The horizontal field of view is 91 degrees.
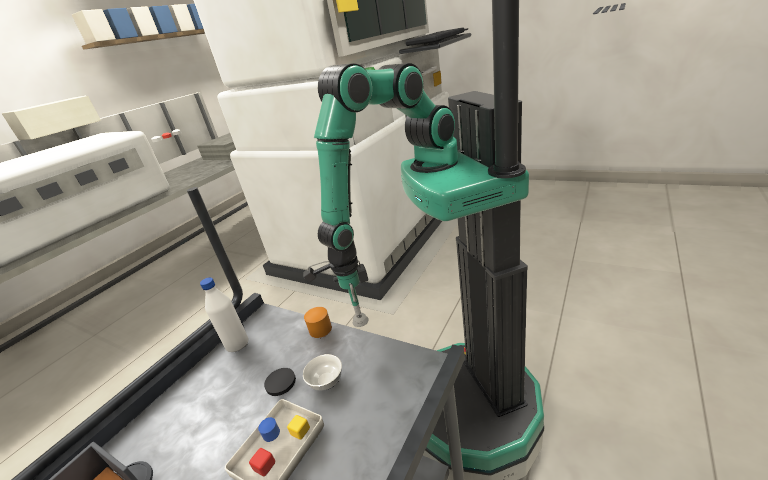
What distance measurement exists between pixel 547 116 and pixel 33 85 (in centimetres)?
437.8

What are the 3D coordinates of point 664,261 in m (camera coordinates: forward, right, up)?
(2.432, 1.813, -0.139)

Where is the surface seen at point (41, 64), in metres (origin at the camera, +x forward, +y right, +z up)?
(3.032, -2.760, 1.414)

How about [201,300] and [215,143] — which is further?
[215,143]

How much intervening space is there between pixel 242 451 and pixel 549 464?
1261 mm

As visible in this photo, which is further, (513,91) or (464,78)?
(464,78)

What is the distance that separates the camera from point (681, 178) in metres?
3.235

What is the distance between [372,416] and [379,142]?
1824 mm

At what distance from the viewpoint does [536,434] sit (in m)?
1.412

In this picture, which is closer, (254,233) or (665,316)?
(665,316)

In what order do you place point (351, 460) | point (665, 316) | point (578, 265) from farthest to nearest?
point (578, 265) → point (665, 316) → point (351, 460)

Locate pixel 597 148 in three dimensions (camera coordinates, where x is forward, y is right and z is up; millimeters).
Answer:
(3489, 1979, 848)

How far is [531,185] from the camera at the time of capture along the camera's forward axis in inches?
147.32

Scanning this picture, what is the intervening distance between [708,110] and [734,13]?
66.6cm

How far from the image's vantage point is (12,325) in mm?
2998

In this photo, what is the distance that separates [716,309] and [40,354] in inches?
170.05

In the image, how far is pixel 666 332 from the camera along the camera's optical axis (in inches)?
76.86

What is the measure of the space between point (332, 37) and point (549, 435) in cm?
222.0

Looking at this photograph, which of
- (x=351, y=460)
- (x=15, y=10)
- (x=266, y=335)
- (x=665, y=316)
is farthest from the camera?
(x=15, y=10)

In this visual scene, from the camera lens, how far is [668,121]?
3135 millimetres

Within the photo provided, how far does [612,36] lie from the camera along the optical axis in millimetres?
3029

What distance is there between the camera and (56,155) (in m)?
2.221

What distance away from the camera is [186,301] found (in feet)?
9.738
